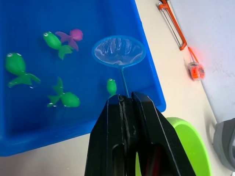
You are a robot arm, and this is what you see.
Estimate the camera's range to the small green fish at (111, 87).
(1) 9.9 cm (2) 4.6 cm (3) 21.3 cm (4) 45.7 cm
3
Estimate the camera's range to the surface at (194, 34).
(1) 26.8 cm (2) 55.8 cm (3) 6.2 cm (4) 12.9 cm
2
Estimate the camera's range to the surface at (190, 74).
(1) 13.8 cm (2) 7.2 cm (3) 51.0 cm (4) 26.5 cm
3
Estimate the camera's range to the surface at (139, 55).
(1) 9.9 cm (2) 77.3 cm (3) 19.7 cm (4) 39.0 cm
3
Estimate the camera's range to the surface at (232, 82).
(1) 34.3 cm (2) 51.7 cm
2
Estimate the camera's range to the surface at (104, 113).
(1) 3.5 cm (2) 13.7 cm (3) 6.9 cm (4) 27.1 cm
3
